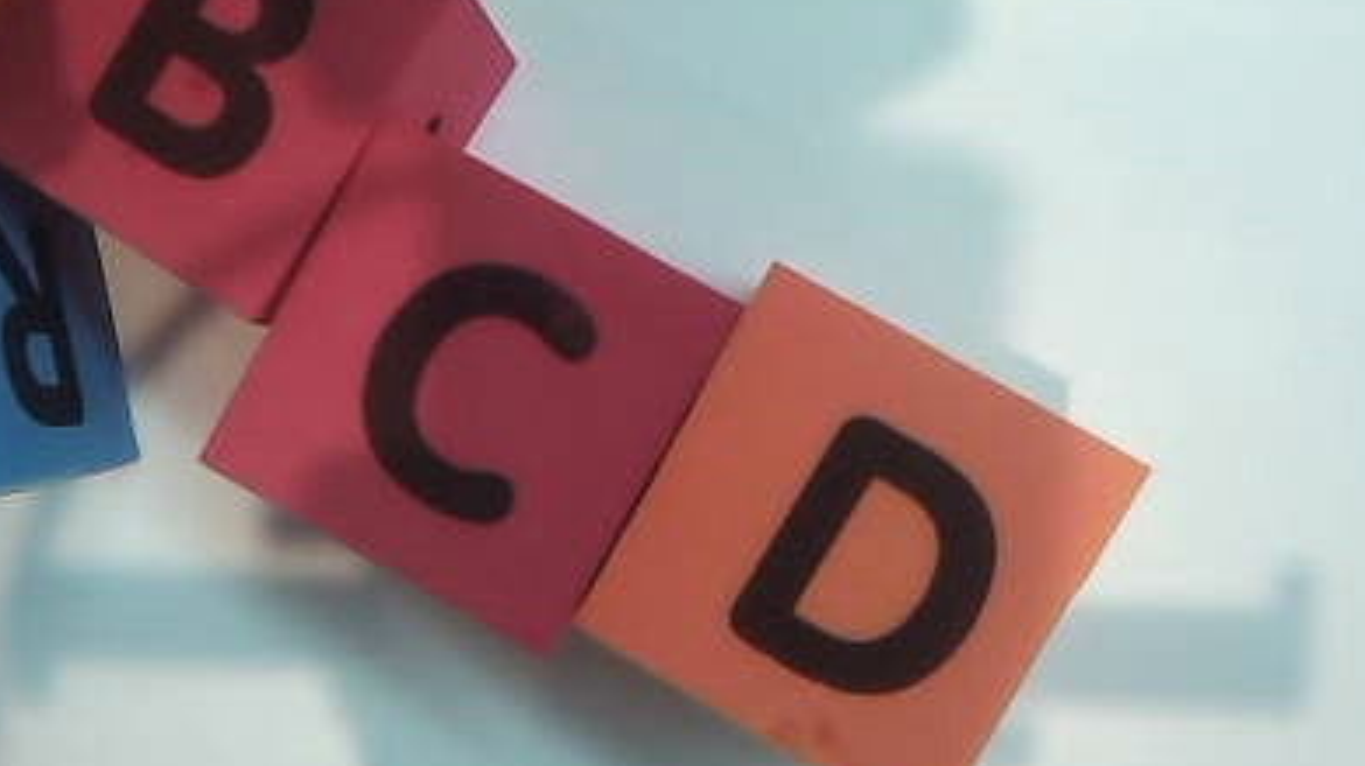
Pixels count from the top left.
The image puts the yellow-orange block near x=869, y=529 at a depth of 7 inches.
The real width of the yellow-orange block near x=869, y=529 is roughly 2 inches.
